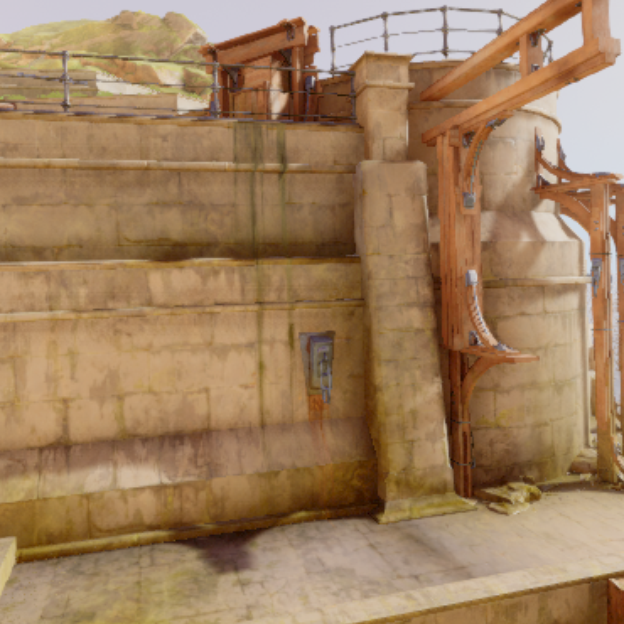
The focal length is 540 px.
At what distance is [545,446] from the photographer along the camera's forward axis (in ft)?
30.7

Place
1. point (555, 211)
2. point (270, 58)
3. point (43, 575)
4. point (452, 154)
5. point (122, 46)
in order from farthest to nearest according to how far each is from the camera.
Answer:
point (122, 46)
point (555, 211)
point (270, 58)
point (452, 154)
point (43, 575)

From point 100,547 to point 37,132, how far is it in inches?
224

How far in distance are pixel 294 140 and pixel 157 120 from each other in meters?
2.10

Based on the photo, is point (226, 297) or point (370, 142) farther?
point (370, 142)

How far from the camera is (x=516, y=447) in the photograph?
359 inches

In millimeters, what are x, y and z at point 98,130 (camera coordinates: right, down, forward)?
(-3073, -2614, 7435)

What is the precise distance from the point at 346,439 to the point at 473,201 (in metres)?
4.04

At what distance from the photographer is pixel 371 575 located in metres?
6.50

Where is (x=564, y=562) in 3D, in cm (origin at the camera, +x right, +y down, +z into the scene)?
(296, 294, 677)

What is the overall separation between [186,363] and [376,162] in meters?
4.23

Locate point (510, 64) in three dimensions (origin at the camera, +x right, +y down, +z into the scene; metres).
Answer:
(3.35, -4.24, 9.23)

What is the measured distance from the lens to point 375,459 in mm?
8313

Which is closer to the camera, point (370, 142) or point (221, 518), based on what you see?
point (221, 518)

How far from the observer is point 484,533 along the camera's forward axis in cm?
754

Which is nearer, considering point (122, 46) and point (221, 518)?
point (221, 518)

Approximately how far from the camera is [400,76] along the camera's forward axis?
8.59 metres

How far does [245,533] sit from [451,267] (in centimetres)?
490

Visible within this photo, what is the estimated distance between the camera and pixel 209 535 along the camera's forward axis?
7.51 m

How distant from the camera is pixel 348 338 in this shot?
28.0 feet

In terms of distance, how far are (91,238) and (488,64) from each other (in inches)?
240

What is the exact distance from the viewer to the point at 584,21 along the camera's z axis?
5791 millimetres

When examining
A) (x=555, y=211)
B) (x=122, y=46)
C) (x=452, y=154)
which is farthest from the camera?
(x=122, y=46)
